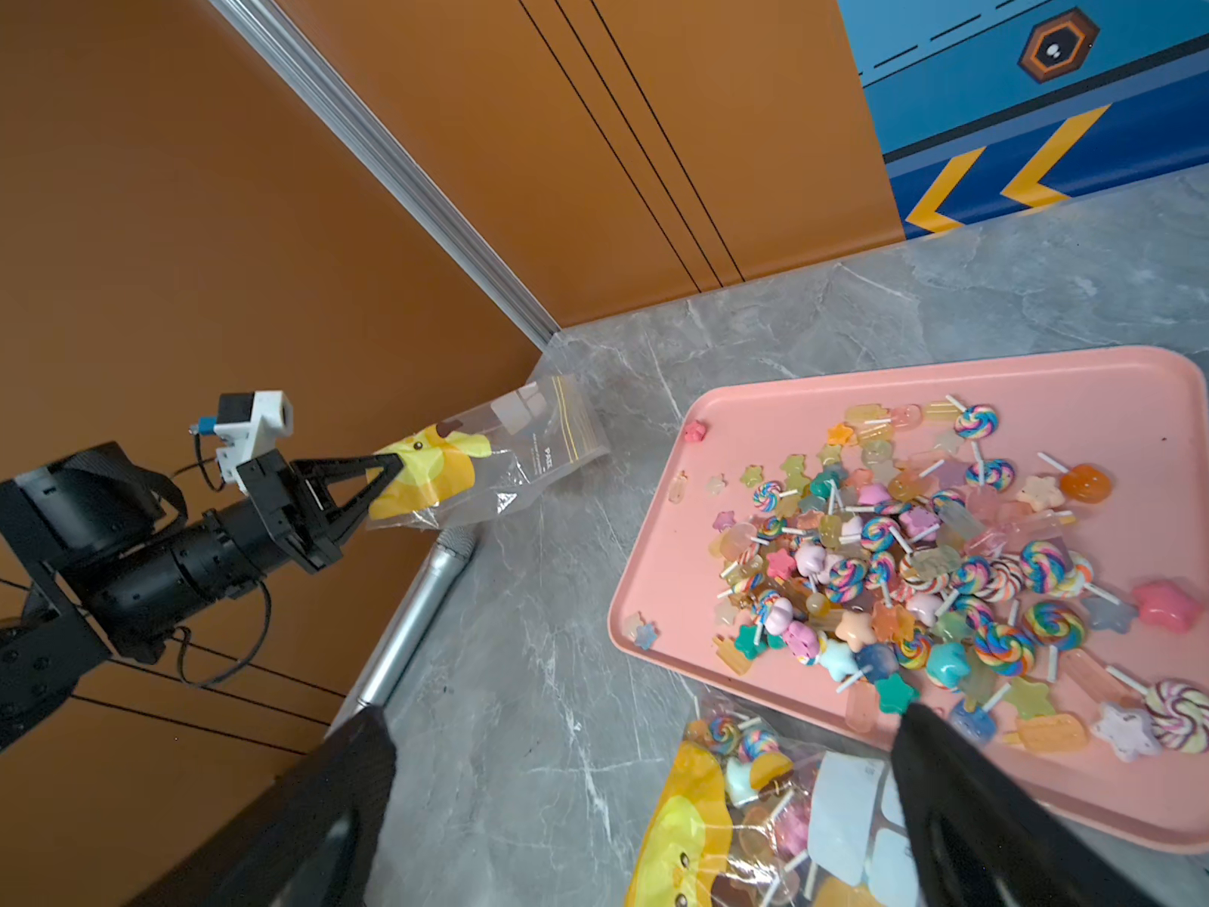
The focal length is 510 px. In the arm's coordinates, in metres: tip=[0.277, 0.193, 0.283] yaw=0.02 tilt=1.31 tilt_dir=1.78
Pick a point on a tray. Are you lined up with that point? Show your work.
Tray: at (1113, 407)
Spot straight below the gripper: (950, 895)
Error right in the image ≈ 0.184 m
Error up in the image ≈ 0.218 m
Image right, in the arm's axes = (cos(yaw), sin(yaw)) = (cos(0.02), sin(0.02)) = (1.000, 0.020)
Image up, in the arm's axes = (-sin(yaw), cos(yaw)) = (-0.020, 1.000)
Move = error right × image right + error up × image up = 0.184 × (1.000, 0.020) + 0.218 × (-0.020, 1.000) = (0.180, 0.222) m
Target = tip + move = (0.277, 0.193) + (0.180, 0.222) = (0.457, 0.415) m
Length of the move = √(0.180² + 0.222²) = 0.286 m
Lined up (within 0.02 m)? 0.286 ≥ 0.02, so no
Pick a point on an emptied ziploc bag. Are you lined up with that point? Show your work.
Emptied ziploc bag: at (483, 461)
Spot straight below the gripper: (950, 895)
Error right in the image ≈ -0.269 m
Error up in the image ≈ 0.298 m
Image right, in the arm's axes = (cos(yaw), sin(yaw)) = (cos(0.02), sin(0.02)) = (1.000, 0.020)
Image up, in the arm's axes = (-sin(yaw), cos(yaw)) = (-0.020, 1.000)
Move = error right × image right + error up × image up = -0.269 × (1.000, 0.020) + 0.298 × (-0.020, 1.000) = (-0.275, 0.293) m
Target = tip + move = (0.277, 0.193) + (-0.275, 0.293) = (0.002, 0.486) m
Length of the move = √((-0.275)² + 0.293²) = 0.402 m
Lined up (within 0.02 m)? 0.402 ≥ 0.02, so no
